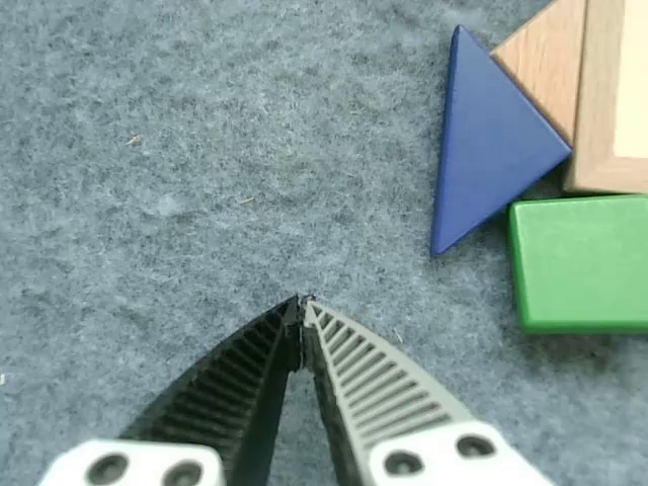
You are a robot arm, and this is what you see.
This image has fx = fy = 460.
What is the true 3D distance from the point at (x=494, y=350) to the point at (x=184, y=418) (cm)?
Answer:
8.5 cm or so.
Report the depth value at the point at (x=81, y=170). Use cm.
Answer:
About 14.3 cm.
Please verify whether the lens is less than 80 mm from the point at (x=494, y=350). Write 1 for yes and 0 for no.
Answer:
0
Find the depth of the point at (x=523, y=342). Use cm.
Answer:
The depth is 12.7 cm.
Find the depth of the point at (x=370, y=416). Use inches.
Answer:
It's 3.3 in away.
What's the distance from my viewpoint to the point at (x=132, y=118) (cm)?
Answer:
It's 14.3 cm away.
